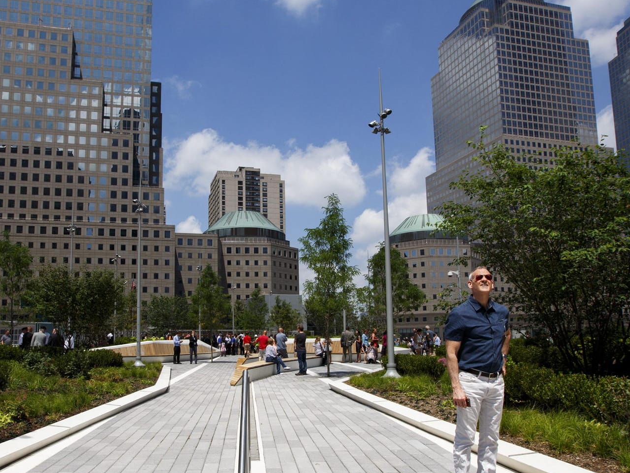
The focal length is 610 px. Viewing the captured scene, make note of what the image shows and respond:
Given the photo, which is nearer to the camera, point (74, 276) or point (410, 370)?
point (410, 370)

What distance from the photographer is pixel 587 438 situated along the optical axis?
7266mm

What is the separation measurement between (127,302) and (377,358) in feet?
103

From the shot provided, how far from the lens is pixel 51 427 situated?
367 inches

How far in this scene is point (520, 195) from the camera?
1352 centimetres

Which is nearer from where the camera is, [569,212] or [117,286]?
[569,212]

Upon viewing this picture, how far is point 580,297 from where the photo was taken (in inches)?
514

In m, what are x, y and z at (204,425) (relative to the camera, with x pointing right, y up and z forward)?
(-1.96, -3.36, 10.76)

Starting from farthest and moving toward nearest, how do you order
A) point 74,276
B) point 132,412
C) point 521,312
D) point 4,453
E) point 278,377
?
point 74,276
point 278,377
point 521,312
point 132,412
point 4,453

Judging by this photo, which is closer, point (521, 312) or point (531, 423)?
point (531, 423)

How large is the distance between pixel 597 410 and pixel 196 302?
56.9 meters

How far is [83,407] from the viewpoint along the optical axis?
1190cm

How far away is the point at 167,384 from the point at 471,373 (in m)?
14.1

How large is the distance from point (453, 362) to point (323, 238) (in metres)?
22.2

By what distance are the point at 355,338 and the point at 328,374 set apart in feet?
48.5

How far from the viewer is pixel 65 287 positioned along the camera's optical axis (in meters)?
27.6

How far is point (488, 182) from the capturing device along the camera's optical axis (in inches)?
573

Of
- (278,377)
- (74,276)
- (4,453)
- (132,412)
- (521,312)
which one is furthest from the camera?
(74,276)

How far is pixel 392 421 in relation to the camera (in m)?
10.7

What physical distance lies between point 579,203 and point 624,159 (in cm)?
230

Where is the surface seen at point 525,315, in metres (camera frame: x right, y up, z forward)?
(5.04, -1.89, 14.56)

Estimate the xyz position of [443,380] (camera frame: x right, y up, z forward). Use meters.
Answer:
(3.06, -3.42, 14.41)

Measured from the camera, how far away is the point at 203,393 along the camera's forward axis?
17.0m
